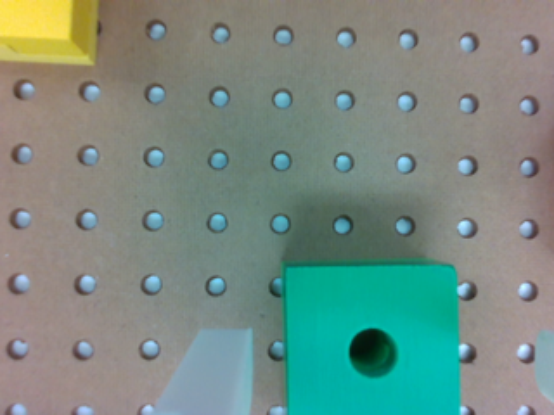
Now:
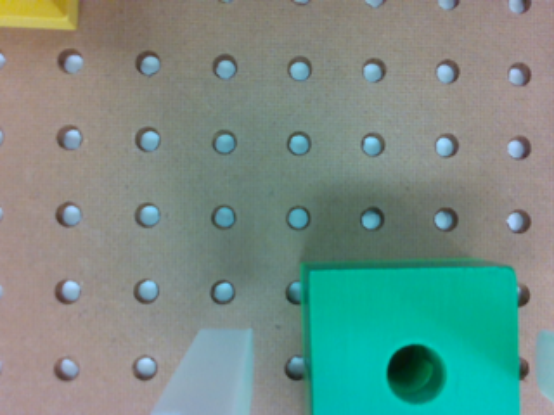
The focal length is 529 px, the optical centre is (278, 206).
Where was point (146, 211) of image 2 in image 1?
[151, 217]
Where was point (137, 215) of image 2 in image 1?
[144, 220]
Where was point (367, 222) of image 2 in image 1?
[339, 227]
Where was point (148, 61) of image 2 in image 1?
[154, 91]
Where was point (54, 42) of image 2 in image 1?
[76, 75]
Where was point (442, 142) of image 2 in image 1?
[402, 161]
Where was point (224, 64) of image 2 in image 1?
[218, 94]
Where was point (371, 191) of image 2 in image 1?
[342, 201]
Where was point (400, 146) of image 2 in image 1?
[367, 163]
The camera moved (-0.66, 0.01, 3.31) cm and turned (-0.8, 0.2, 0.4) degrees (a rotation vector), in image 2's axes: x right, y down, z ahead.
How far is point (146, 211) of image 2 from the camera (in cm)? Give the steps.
In image 1: (151, 217)
Lens distortion: small
Corrected for the turn = (151, 217) rotated by (0.8, -0.2, -0.4) degrees = (149, 211)
Disparity in x = 149 - 146 = 3 px, too small to triangulate
Estimated depth ≈ 17.9 cm
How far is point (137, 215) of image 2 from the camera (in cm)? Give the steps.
In image 1: (144, 220)
Lens distortion: small
Corrected for the turn = (144, 220) rotated by (0.8, -0.2, -0.4) degrees = (142, 214)
Disparity in x = 142 - 137 = 5 px, too small to triangulate
Estimated depth ≈ 17.8 cm
